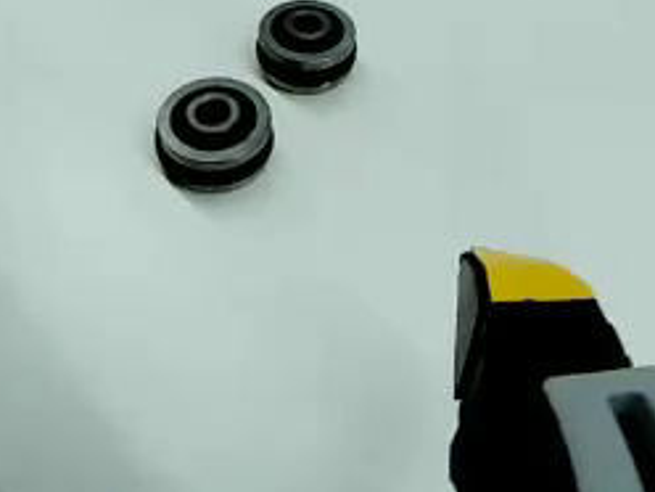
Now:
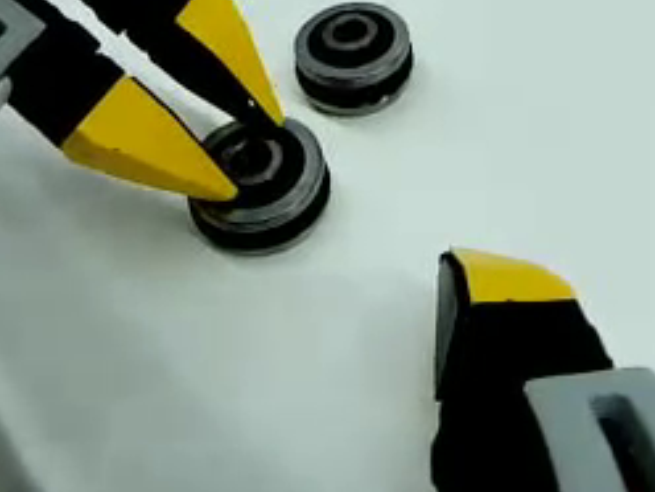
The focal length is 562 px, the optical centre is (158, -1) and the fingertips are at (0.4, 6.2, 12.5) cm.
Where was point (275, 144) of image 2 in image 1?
[234, 102]
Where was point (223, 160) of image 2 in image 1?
[188, 108]
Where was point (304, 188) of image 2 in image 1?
[253, 142]
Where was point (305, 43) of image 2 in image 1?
[268, 26]
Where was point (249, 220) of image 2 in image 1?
[202, 160]
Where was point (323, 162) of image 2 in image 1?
[270, 125]
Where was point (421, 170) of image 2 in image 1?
[349, 146]
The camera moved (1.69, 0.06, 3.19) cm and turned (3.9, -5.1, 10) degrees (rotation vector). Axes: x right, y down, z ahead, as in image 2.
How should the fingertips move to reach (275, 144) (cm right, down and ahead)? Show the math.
In image 1: (234, 102)
Lens distortion: too large to triangulate
Depth by eye ≈ 15.6 cm
Right of the camera ≈ 3.4 cm
Down from the camera ≈ 4.2 cm
Offset = (right, down, depth) − fingertips = (3.4, 4.2, 15.6) − (0.4, 6.2, 12.5) = (3.0, -2.0, 3.1) cm
Between the fingers? no
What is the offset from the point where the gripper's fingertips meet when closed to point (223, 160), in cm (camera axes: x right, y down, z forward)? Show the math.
In image 1: (188, 108)
Lens distortion: small
Corrected for the turn = (188, 108) rotated by (-3.9, 5.1, -10) degrees = (262, 138)
Shift in x = 262 − 223 = 39 px
Pixels from centre = 262 − 158 = 104 px
Depth = (focal length × move right − pixels from centre × move ahead) / shift = (562 × 1.69 − 104 × 3.19) / 39 = (949.78 − 331.76) / 39 = 618.02 / 39 = 15.8 cm
Right of the camera ≈ 1.9 cm
Down from the camera ≈ 4.7 cm
Offset = (right, down, depth) − fingertips = (1.9, 4.7, 15.8) − (0.4, 6.2, 12.5) = (1.5, -1.5, 3.3) cm
Between the fingers? no
